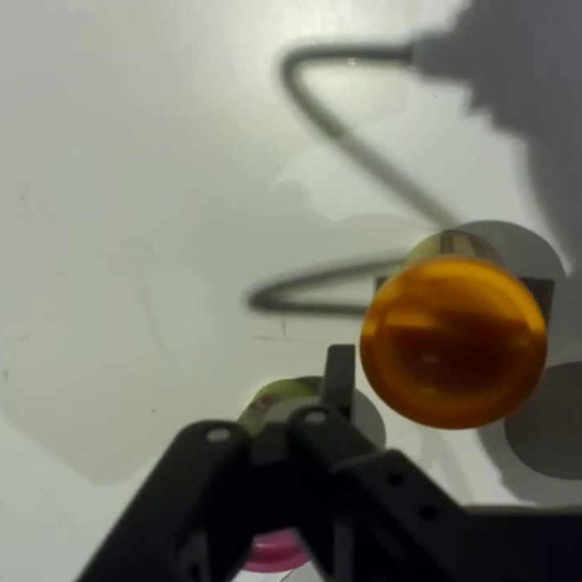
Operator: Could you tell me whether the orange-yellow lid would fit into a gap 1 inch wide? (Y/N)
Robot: N
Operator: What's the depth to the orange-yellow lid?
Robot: 6.2 inches
